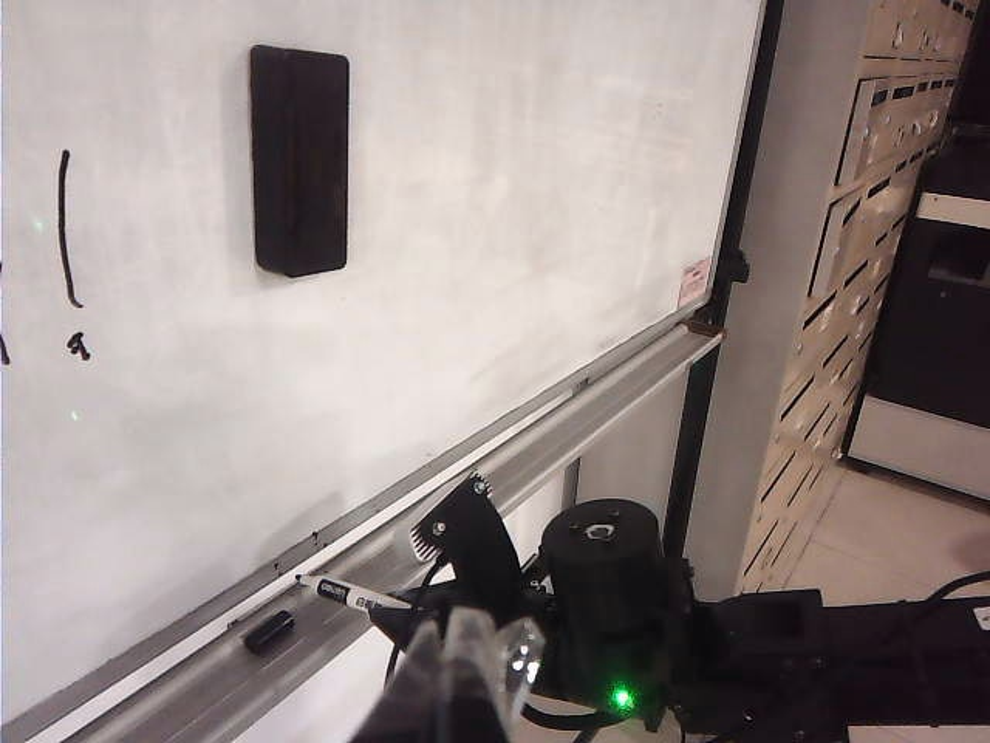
In the left-right direction, how far is the black rectangular eraser at pixel column 299, row 160 from the fingers?
(1) 4 inches left
(2) 4 inches right
Answer: 1
Is the marker at pixel column 344, row 593 left or right of the robot hand?
(1) left
(2) right
Answer: 1
How far does the hand have to reach forward to get level with the black rectangular eraser at pixel column 299, row 160?
(1) 22 inches
(2) 37 inches
(3) 62 inches
(4) 13 inches
Answer: 4
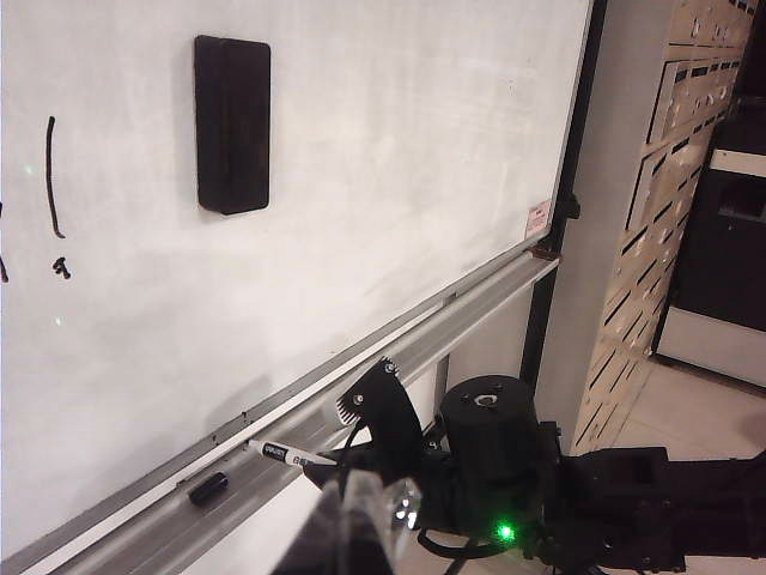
In the left-right direction, how far is the black eraser at pixel column 232, row 123 from the fingers?
(1) 4 inches left
(2) 4 inches right
Answer: 1
Is the black stroke at pixel column 50, row 174 left or right of the robot hand?
(1) right
(2) left
Answer: 2
How far does the hand have to reach forward to get level with the black eraser at pixel column 232, row 123?
(1) 13 inches
(2) 8 inches
(3) 23 inches
Answer: 1
